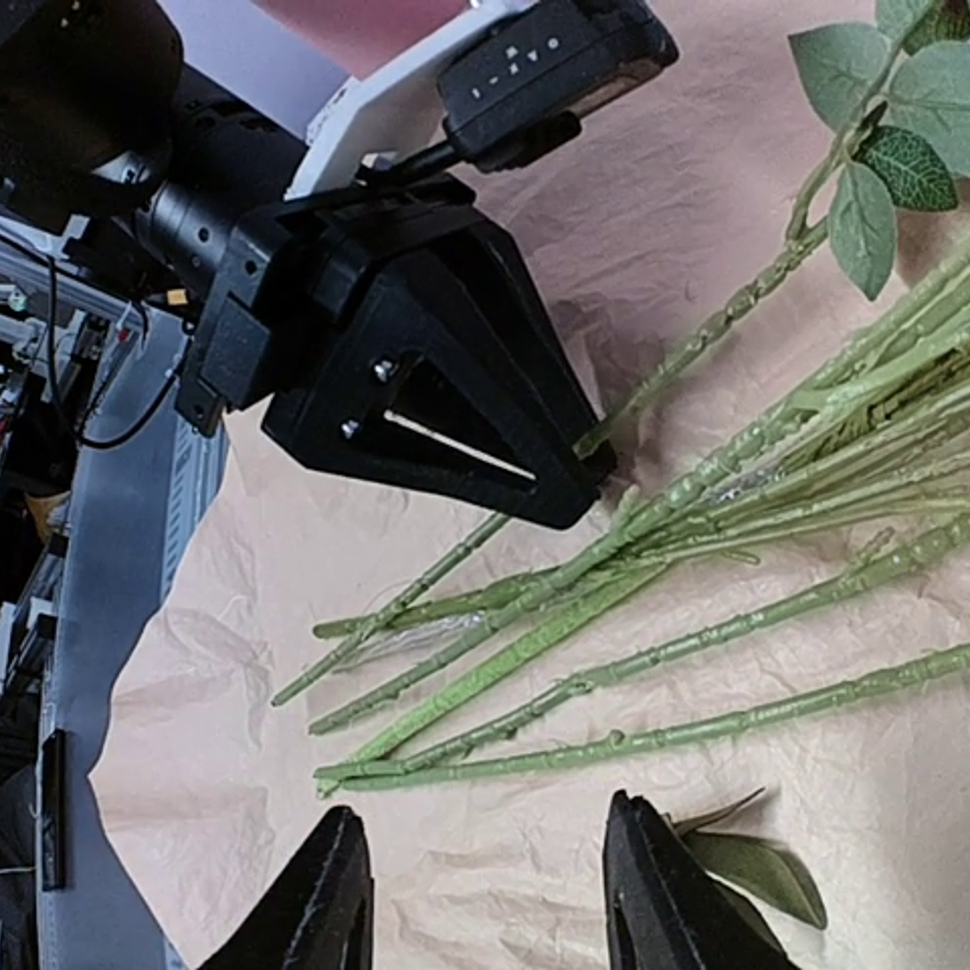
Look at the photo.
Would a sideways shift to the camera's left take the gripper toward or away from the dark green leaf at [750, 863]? Away from
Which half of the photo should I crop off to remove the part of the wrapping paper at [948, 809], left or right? Right
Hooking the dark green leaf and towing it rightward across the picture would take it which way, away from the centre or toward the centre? Away from the centre
